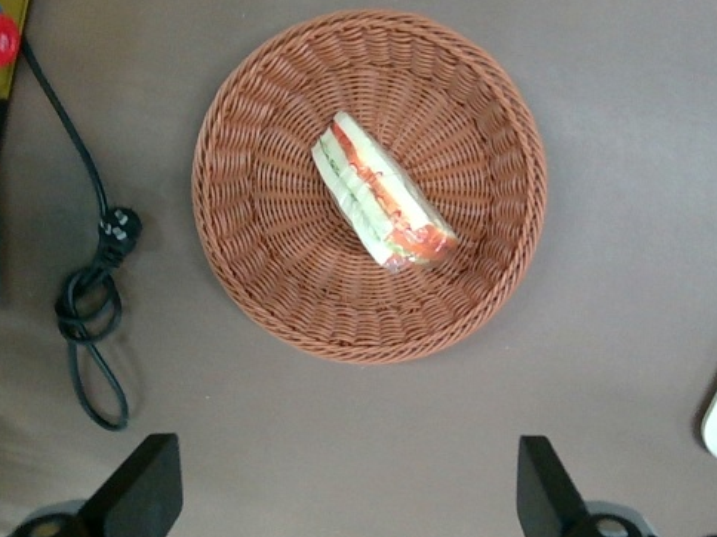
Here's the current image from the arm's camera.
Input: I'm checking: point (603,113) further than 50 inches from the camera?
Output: No
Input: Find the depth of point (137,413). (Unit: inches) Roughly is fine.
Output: 24 inches
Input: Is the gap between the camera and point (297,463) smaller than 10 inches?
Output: No
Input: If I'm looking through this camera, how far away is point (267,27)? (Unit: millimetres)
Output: 507 millimetres
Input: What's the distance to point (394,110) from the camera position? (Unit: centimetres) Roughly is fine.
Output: 50 centimetres
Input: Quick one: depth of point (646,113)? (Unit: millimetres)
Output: 492 millimetres
